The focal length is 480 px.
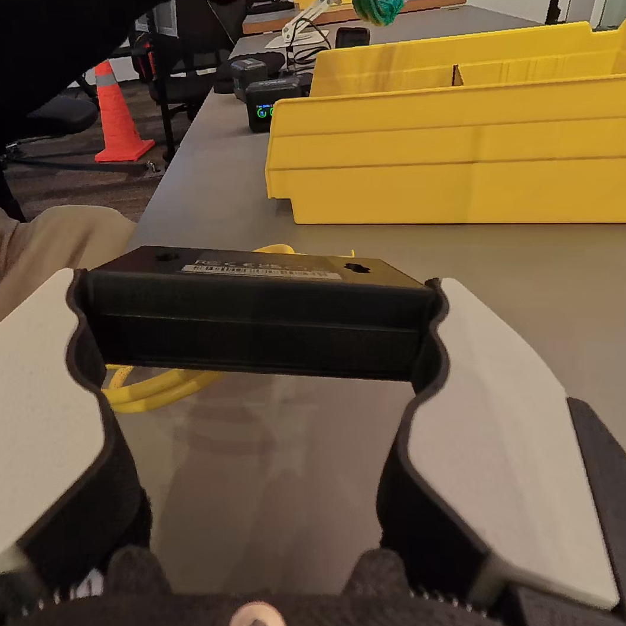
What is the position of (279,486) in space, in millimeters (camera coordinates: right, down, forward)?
(-16, 74, 205)

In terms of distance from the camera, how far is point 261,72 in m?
0.785

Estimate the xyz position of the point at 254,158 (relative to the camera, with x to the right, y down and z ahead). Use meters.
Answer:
(-0.074, -0.183, 0.552)

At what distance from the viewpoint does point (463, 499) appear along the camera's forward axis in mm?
71

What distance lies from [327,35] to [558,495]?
5.233ft

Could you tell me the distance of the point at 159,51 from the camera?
164.2 centimetres

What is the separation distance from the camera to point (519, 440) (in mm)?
81

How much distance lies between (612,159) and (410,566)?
1.132ft

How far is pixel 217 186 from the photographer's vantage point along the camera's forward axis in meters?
0.488

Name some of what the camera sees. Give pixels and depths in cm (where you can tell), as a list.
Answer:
- black switch (259, 312): 11.2 cm
- grey table (547, 355)
- yellow bin (486, 146): 34.2 cm

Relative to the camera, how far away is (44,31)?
35.2 centimetres

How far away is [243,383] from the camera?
25.5 centimetres

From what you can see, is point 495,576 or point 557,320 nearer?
point 495,576

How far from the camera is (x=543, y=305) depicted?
11.80 inches

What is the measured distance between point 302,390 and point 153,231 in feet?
0.804

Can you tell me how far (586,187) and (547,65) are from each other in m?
0.194
